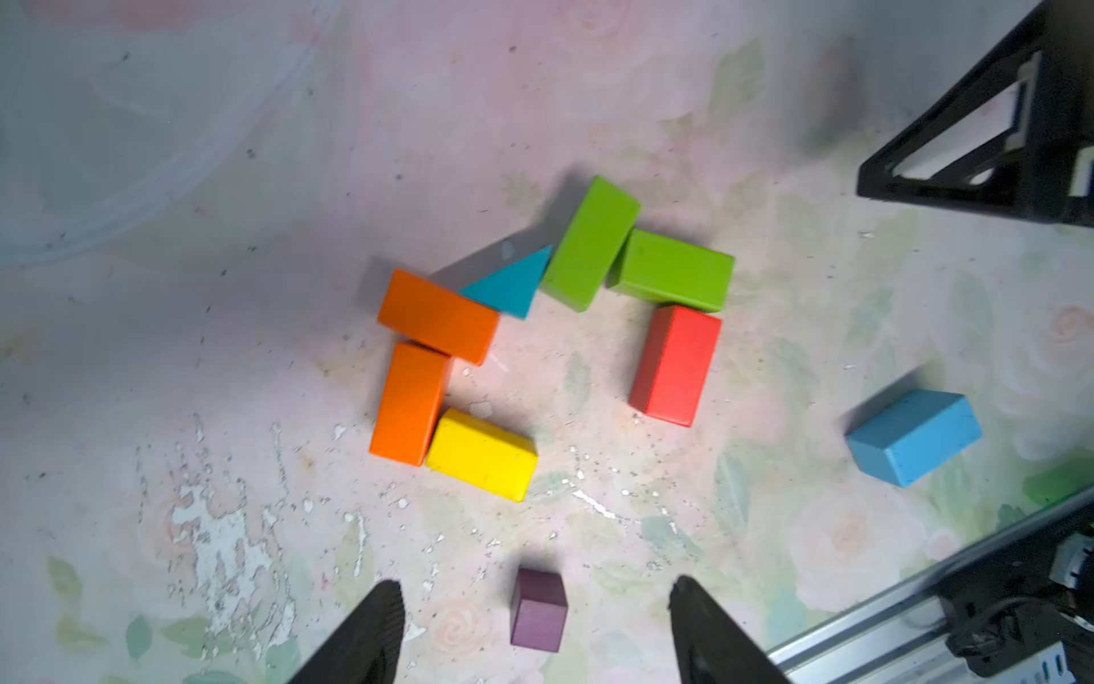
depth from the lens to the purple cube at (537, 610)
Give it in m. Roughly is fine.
approx. 0.22 m
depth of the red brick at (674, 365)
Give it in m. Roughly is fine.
approx. 0.21 m
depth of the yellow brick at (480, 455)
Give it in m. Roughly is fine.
approx. 0.21 m
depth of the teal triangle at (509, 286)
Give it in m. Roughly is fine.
approx. 0.20 m
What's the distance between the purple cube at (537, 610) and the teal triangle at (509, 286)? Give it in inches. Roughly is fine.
approx. 7 in
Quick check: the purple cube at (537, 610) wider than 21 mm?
yes
